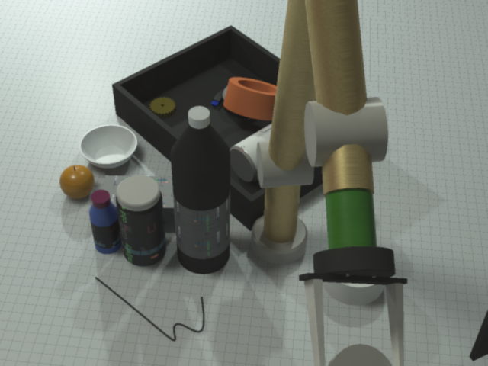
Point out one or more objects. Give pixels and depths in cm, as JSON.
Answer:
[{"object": "jar", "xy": [141, 220], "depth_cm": 125.4}, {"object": "gear", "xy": [162, 107], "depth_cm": 160.0}]

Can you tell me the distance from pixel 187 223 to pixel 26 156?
43.3cm

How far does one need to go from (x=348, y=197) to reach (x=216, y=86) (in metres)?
0.86

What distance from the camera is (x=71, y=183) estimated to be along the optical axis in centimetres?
140.7

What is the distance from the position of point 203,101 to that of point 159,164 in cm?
19.2

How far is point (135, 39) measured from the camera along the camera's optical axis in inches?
69.99

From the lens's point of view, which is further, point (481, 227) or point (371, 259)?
point (481, 227)

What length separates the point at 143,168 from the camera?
1.50 metres

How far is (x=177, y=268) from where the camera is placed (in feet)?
4.40

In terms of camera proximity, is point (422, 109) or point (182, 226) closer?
point (182, 226)

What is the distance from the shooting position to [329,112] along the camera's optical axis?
0.86 m

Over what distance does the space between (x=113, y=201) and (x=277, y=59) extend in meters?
0.47

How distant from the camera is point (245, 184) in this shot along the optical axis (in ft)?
4.83

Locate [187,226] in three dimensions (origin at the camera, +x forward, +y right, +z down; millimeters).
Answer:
(1256, -86, 68)

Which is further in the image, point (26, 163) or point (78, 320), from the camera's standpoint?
point (26, 163)

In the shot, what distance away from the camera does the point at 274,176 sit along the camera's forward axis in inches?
47.66

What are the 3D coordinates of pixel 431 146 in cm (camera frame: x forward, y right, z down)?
(155.5, 35.8, -7.1)

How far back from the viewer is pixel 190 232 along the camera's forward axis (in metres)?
1.26
